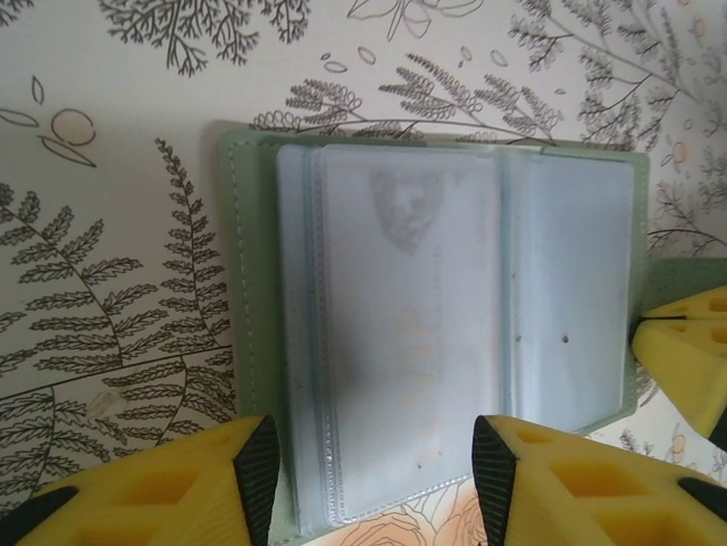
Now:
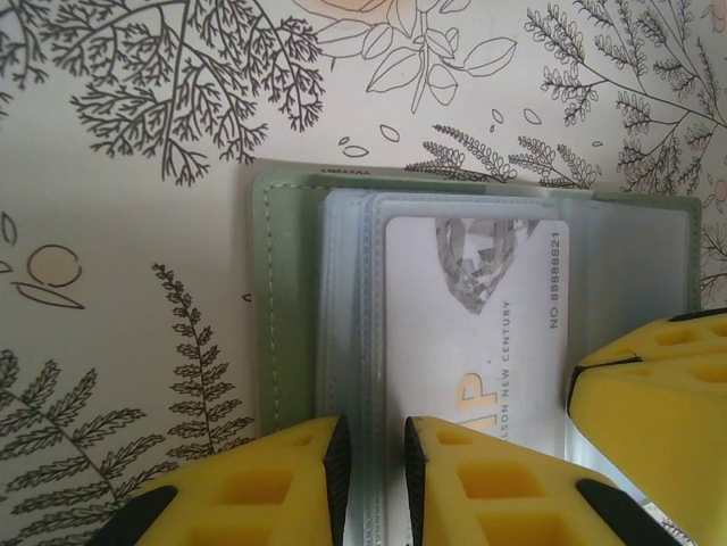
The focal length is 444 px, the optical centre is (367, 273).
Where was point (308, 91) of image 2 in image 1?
[296, 9]
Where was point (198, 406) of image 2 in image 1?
[187, 266]
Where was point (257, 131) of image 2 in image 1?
[250, 37]
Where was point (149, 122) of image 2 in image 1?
[158, 17]
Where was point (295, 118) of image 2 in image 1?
[284, 31]
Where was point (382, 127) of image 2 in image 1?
[360, 49]
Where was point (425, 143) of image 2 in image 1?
[398, 69]
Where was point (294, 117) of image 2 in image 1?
[283, 30]
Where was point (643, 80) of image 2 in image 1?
[607, 39]
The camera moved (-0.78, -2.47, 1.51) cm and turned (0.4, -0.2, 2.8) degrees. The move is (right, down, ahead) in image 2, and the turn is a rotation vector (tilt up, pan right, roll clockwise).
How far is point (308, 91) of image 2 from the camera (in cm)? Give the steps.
In image 1: (296, 9)
Lens distortion: small
Without the rotation = (296, 9) rotated by (-0.4, 0.2, -2.8) degrees = (285, 17)
Shift in y = 17 - 91 = -74 px
Pixels from centre = 17 - 273 = -256 px
Depth = (focal length × move down - pixels from centre × move ahead) / shift = (444 × (-2.47) - (-256) × 1.51) / (-74) = (-1096.68 - (-386.56)) / (-74) = -710.12 / (-74) = 9.6 cm
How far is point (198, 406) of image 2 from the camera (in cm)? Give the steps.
In image 1: (187, 266)
Lens distortion: small
Without the rotation = (187, 266) rotated by (-0.4, 0.2, -2.8) degrees = (189, 278)
Shift in y = 278 - 406 = -128 px
Pixels from centre = 278 - 273 = 5 px
Depth = (focal length × move down - pixels from centre × move ahead) / shift = (444 × (-2.47) - 5 × 1.51) / (-128) = (-1096.68 - 7.55) / (-128) = -1104.23 / (-128) = 8.6 cm
